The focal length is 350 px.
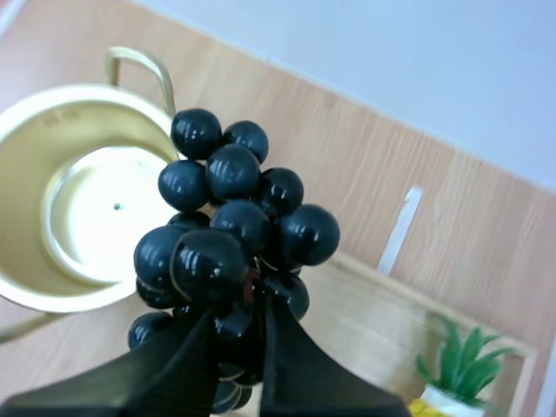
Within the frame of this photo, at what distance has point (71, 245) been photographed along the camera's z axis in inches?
12.29

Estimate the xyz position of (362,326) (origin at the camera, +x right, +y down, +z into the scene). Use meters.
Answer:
(0.071, 0.099, 0.292)

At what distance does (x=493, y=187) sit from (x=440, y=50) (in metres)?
0.145

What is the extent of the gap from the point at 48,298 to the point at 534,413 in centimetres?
38.7

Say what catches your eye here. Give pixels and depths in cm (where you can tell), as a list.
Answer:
- pot (75, 221): 31.8 cm
- grapes (230, 229)

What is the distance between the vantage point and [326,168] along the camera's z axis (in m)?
0.337

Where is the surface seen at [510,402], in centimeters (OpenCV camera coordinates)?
(18.2, 15.3, 26.6)

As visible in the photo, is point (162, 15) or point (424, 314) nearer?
point (424, 314)

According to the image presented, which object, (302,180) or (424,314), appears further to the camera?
(302,180)

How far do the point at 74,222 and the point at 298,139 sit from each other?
0.725 ft

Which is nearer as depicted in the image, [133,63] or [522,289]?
[522,289]

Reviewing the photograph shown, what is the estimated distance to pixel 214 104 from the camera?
1.157ft

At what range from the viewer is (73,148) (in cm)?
31.4

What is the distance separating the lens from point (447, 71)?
338 millimetres

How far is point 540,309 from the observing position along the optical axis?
305mm

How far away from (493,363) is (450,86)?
0.247 meters

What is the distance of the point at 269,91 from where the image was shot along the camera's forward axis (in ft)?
1.172

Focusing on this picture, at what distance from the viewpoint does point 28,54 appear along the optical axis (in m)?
0.362
